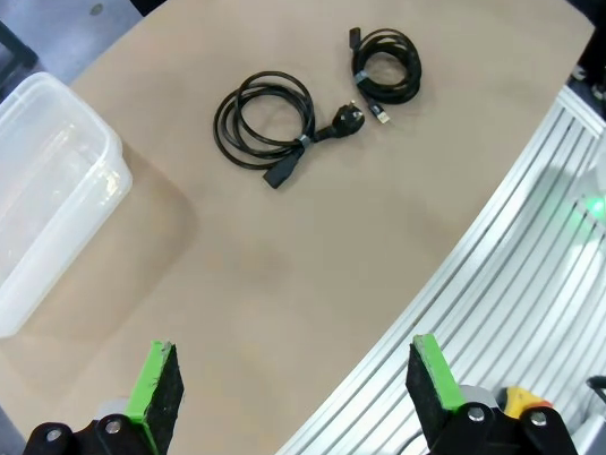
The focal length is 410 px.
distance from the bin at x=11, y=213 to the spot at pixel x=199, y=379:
14.4 inches
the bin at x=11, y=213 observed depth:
19.4 inches
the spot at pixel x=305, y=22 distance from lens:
23.0 inches
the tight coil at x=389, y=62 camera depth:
22.1 inches
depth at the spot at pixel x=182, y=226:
19.6 inches
